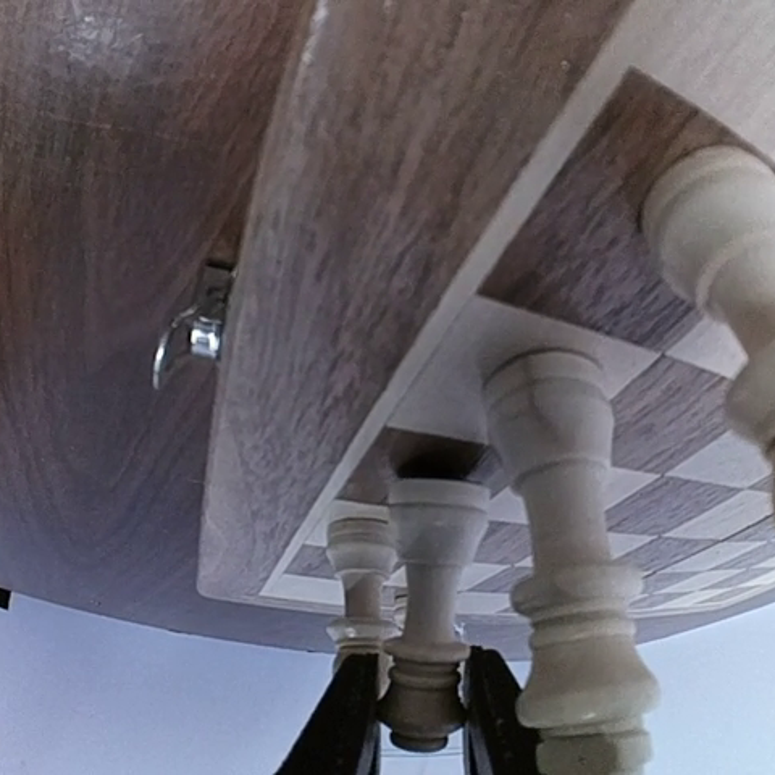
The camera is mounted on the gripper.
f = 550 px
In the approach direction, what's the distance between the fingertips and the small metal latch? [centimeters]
The small metal latch lies ahead of the gripper tips, along the gripper axis, by 1.5cm.

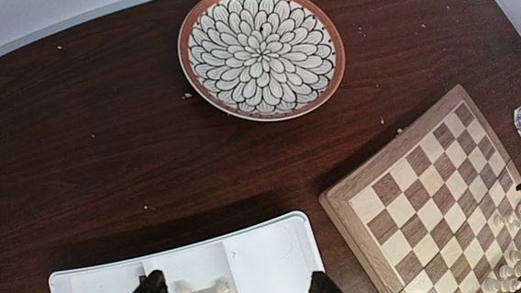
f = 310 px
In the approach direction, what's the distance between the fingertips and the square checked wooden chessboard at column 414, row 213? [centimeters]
The square checked wooden chessboard lies ahead of the gripper tips, along the gripper axis, by 17.6cm.

